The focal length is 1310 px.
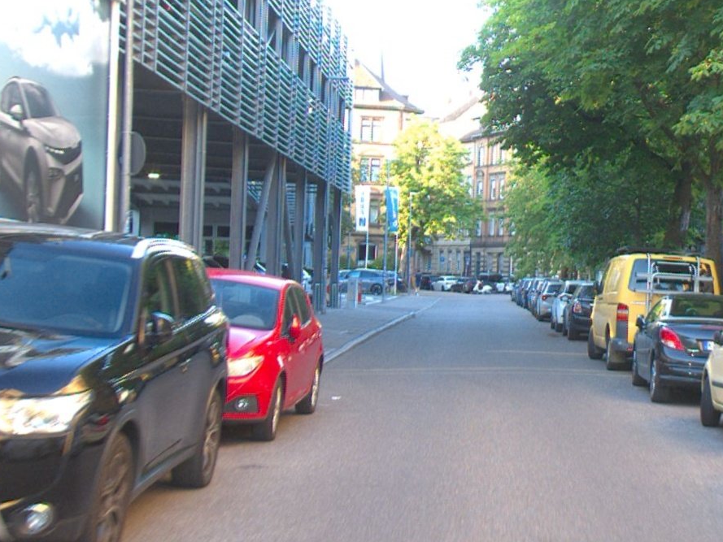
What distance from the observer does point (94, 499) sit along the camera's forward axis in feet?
21.0

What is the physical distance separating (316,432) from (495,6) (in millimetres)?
26454

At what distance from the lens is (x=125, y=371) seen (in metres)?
6.92

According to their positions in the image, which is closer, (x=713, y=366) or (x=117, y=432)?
(x=117, y=432)

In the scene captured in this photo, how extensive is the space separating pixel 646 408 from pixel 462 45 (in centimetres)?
2371

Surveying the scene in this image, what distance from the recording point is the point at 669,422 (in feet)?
46.4

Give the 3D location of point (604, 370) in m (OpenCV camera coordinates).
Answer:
(3.96, 1.56, 21.20)

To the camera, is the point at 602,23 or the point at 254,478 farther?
the point at 602,23

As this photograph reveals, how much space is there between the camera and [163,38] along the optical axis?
23.7 meters

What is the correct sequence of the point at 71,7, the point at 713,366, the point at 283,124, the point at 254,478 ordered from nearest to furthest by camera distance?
the point at 254,478 < the point at 713,366 < the point at 71,7 < the point at 283,124

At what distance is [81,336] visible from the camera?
7088 mm

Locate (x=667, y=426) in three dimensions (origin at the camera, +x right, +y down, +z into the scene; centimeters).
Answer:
(325, 159, 1375)

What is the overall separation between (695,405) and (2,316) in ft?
36.1

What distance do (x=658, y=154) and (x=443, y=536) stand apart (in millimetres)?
40140

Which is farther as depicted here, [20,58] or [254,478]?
[20,58]

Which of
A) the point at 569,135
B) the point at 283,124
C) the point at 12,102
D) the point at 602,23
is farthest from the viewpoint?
the point at 569,135

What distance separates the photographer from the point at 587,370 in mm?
21165

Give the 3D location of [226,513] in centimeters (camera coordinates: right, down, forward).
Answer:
(-83, 145, 837)

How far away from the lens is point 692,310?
678 inches

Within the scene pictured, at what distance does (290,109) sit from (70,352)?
99.0 feet

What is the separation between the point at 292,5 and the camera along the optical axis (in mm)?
36556

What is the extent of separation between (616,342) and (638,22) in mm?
5172

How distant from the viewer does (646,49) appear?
22.5 metres
